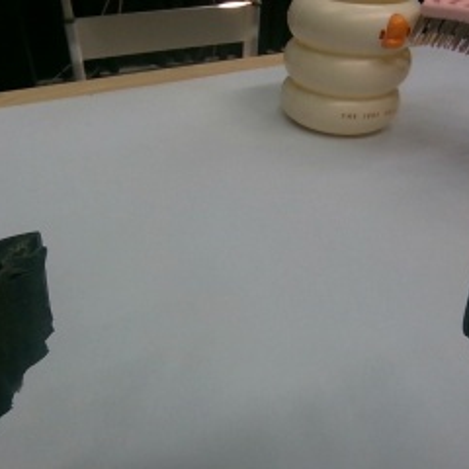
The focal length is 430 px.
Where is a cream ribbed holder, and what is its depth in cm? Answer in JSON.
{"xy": [346, 61], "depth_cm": 31.5}
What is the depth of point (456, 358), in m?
0.191
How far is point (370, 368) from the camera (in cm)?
18.7
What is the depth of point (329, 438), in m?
0.163
